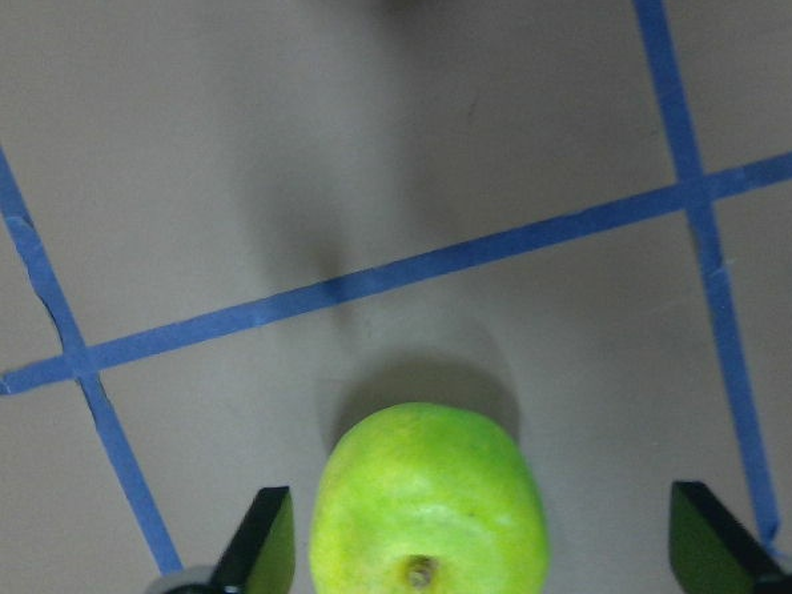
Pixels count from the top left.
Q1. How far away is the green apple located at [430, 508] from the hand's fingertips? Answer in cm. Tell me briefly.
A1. Looks like 2.7 centimeters.

